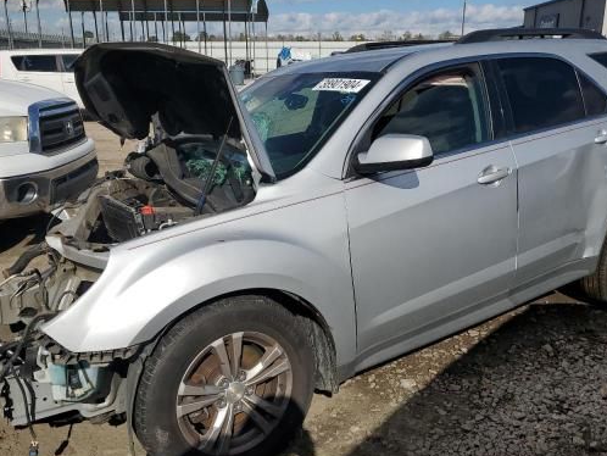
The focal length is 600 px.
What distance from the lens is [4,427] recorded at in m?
2.97

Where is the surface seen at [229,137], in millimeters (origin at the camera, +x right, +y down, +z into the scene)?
(-345, -424, 2794)

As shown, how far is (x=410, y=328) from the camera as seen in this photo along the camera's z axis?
2970 millimetres

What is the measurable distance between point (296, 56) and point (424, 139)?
25.0 metres

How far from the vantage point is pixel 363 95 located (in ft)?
9.56

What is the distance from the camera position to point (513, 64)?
136 inches

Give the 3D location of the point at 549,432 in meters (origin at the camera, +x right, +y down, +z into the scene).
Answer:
(1.18, 0.98, 2.86)

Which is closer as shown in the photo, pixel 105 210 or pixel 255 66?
pixel 105 210

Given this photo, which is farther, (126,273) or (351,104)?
(351,104)

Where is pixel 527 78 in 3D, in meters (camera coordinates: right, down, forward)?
(1.29, -0.86, 3.47)

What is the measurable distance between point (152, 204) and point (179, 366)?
42.2 inches

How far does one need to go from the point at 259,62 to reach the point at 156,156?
3111cm

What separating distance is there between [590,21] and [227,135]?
46715 millimetres

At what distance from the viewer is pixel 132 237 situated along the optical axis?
2.84 metres

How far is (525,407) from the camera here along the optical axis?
10.1 ft

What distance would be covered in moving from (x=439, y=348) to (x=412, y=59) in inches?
69.3

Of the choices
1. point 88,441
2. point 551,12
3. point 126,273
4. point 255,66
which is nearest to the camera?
point 126,273

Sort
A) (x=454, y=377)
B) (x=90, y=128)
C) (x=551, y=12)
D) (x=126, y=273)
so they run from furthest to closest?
(x=551, y=12) > (x=90, y=128) > (x=454, y=377) > (x=126, y=273)

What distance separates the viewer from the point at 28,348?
2.55 metres

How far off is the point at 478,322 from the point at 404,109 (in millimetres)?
1255

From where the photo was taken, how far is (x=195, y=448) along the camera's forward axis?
8.04ft

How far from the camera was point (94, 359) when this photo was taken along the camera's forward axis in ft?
7.27

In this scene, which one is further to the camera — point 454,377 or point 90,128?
point 90,128
